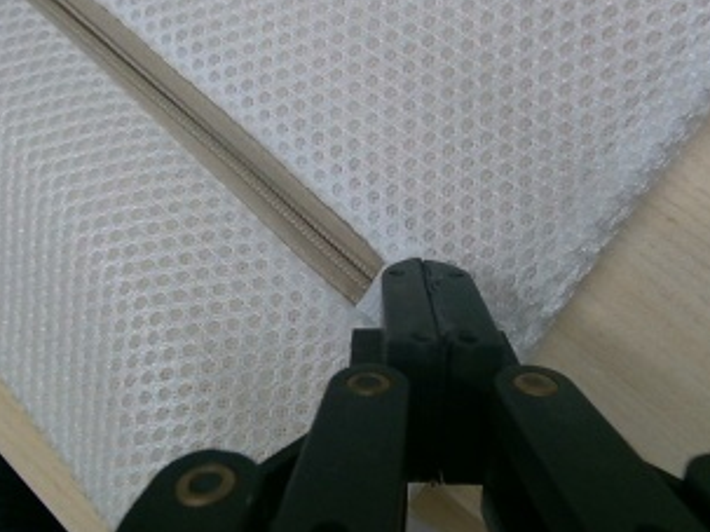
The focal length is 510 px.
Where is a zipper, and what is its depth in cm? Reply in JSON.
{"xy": [212, 158], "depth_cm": 12.5}
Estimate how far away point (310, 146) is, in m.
0.12
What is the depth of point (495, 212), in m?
0.10
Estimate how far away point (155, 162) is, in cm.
12.7
